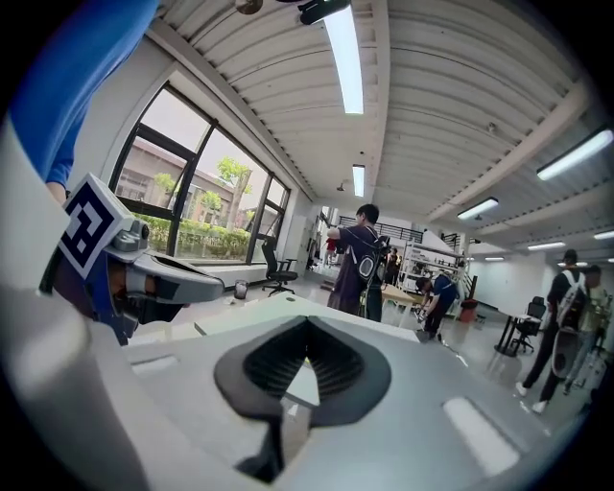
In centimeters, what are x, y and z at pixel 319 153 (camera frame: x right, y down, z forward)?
(21.6, -177.2, 250.9)

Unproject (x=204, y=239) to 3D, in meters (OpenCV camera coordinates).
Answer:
(-1.740, -0.105, 2.113)

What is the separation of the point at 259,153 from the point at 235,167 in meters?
0.53

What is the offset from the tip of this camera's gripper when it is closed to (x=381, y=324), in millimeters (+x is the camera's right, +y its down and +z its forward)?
(398, 374, 568)

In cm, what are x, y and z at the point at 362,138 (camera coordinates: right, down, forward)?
(81.1, -162.9, 182.6)

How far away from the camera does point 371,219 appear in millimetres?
1261

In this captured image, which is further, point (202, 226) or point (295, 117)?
point (202, 226)

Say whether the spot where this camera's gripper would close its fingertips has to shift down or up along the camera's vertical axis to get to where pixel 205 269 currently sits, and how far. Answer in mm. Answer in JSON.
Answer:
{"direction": "down", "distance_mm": 332}

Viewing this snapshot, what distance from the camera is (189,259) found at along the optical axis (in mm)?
1906

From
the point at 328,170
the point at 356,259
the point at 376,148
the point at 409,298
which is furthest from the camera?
the point at 328,170

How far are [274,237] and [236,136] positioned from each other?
2.54m

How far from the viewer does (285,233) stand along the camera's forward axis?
3884mm

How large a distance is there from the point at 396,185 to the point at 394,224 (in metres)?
2.29

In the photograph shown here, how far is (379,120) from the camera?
126.8cm

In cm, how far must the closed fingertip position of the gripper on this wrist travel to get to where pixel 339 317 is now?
68.2

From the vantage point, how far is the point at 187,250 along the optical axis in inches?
72.81

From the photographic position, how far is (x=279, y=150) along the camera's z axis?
98.79 inches

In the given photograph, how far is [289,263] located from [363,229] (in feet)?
6.88

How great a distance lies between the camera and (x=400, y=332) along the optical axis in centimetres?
60.0

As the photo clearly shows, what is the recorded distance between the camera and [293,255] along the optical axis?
12.343ft

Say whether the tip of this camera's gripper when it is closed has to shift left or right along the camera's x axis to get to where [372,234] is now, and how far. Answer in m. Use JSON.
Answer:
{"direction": "right", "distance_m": 0.559}

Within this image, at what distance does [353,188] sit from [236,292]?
3.60 m

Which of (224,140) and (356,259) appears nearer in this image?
(356,259)

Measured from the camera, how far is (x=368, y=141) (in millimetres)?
1840

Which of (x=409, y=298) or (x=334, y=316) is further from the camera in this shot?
(x=409, y=298)

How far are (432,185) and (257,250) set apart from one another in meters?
4.12

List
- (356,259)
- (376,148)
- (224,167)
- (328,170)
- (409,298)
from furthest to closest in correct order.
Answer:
1. (328,170)
2. (224,167)
3. (376,148)
4. (409,298)
5. (356,259)
